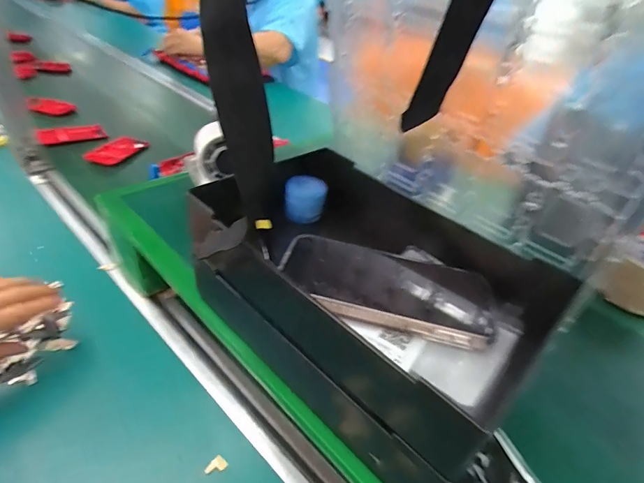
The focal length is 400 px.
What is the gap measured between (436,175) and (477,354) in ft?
0.478

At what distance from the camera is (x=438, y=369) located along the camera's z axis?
26.6 centimetres

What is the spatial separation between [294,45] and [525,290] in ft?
3.838

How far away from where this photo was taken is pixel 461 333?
0.867ft

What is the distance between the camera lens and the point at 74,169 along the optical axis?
782mm

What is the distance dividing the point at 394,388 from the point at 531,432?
131 mm

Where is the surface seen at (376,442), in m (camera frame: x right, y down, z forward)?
(0.053, 0.196, 0.386)

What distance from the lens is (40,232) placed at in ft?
2.303

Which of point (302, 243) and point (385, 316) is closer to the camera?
point (385, 316)

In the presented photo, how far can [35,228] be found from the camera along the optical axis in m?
0.708

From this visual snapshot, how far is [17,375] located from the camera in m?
0.400

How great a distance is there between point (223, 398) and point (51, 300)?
0.201 meters

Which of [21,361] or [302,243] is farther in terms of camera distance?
[21,361]

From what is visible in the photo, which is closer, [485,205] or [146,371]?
[485,205]

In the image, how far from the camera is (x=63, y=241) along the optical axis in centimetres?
66.7

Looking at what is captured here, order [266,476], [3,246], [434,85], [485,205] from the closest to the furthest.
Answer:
[434,85] → [485,205] → [266,476] → [3,246]

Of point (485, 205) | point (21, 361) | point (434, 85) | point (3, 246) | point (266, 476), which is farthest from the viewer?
point (3, 246)

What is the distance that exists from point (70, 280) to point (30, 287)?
13.05 inches

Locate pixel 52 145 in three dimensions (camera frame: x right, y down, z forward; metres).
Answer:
(-0.531, -0.189, 0.781)

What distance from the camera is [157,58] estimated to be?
1.335 metres

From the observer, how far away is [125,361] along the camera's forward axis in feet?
1.526

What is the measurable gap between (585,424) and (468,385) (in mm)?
186

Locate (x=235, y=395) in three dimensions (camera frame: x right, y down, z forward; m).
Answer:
(-0.089, 0.158, 0.408)
